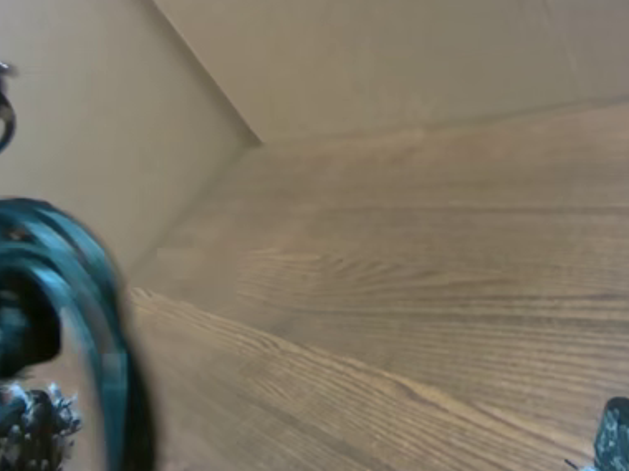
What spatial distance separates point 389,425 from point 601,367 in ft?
0.568

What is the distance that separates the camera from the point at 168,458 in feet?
1.935

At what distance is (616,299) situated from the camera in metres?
0.404

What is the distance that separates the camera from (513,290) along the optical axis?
0.471 meters

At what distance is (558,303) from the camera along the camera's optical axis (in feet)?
1.425

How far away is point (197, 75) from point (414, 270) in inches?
28.13

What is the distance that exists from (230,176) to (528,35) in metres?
0.671

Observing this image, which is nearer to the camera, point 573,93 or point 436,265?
point 436,265

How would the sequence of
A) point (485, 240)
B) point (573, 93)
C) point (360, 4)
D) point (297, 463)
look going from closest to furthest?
point (297, 463) < point (485, 240) < point (573, 93) < point (360, 4)

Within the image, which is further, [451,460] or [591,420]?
[451,460]

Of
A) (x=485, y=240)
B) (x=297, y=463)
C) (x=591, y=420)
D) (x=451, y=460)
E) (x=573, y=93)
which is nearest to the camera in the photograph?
(x=591, y=420)

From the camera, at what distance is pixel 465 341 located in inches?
18.24

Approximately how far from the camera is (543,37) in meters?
0.562

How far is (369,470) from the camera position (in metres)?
0.431

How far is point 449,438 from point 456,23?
457 millimetres

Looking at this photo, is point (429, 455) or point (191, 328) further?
point (191, 328)

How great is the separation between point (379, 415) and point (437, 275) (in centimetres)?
15.5

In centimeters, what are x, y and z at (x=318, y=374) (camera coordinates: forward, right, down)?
(54.4, 0.5, 14.0)

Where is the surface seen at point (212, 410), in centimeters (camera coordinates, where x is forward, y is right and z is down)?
(60.4, -11.2, 19.4)

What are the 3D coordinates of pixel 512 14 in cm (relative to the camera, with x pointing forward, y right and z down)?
(56.5, 21.4, -24.0)

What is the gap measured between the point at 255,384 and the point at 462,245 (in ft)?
0.878

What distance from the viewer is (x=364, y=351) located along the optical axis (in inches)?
20.80

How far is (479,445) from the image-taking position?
39.1cm
